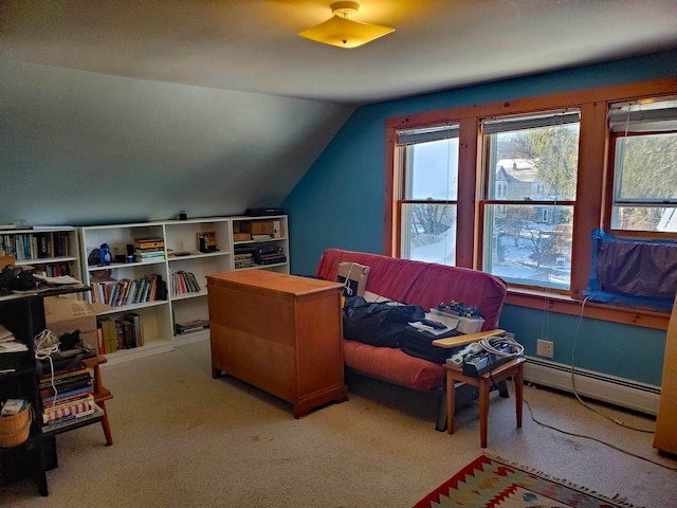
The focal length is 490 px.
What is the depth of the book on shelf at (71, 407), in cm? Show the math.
Edges: (42, 418), (94, 403)
Real span: about 27.6 cm
Apparent span = sqrt((94 - 42)^2 + (418 - 403)^2) = 54 px
Depth = focal length * real span / apparent span = 490 * 27.6 / 54 = 250.4 cm
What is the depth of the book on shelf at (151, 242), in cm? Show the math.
Edges: (134, 243), (164, 242)
Real span: about 26.9 cm
Apparent span = sqrt((164 - 134)^2 + (243 - 242)^2) = 30 px
Depth = focal length * real span / apparent span = 490 * 26.9 / 30 = 439.4 cm
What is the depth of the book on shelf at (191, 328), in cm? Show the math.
Edges: (174, 329), (208, 323)
Real span: about 34.6 cm
Apparent span = sqrt((208 - 174)^2 + (329 - 323)^2) = 35 px
Depth = focal length * real span / apparent span = 490 * 34.6 / 35 = 484.4 cm
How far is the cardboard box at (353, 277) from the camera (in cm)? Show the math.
Edges: (353, 262), (353, 296)
Real span: about 27.0 cm
Apparent span = 296 - 262 = 34 px
Depth = focal length * real span / apparent span = 490 * 27.0 / 34 = 389.1 cm
